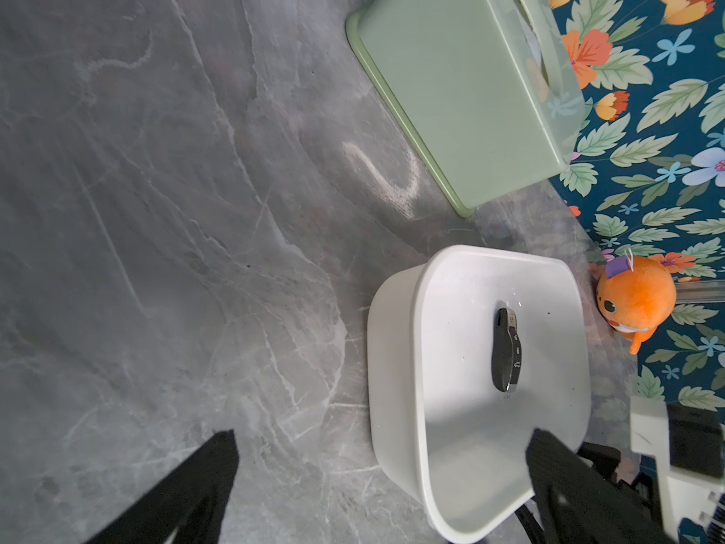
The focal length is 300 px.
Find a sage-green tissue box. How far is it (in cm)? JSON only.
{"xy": [467, 66], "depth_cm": 21.4}
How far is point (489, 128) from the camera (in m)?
0.23
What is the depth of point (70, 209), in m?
0.13
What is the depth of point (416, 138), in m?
0.27
